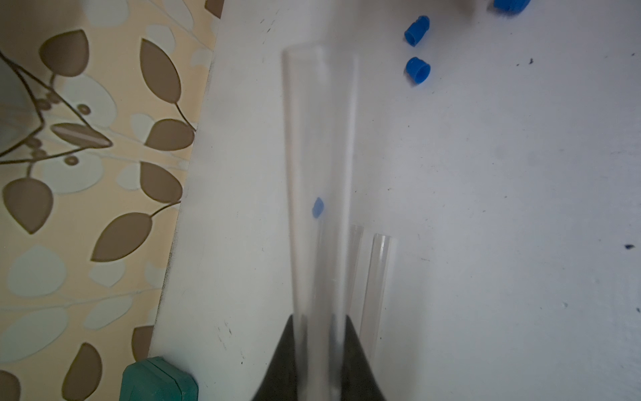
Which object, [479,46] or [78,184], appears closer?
[479,46]

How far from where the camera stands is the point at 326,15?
0.308m

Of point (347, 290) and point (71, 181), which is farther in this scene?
point (71, 181)

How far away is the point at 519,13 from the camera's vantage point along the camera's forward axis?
174 mm

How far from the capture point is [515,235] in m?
0.155

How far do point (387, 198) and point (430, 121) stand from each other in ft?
0.248

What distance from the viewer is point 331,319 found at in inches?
3.33

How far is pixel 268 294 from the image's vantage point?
291mm

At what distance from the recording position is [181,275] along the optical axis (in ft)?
1.463

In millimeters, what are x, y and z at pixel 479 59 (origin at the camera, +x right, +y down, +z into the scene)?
(132, -109, 186)

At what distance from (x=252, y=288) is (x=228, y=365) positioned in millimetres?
110

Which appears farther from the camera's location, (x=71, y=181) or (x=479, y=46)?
(x=71, y=181)

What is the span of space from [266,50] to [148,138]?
0.307 metres

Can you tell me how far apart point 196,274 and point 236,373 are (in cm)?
18.2

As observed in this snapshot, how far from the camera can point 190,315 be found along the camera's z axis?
0.401m

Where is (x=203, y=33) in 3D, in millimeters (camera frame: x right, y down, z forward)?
(-276, -370, 529)

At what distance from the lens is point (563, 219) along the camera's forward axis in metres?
0.142
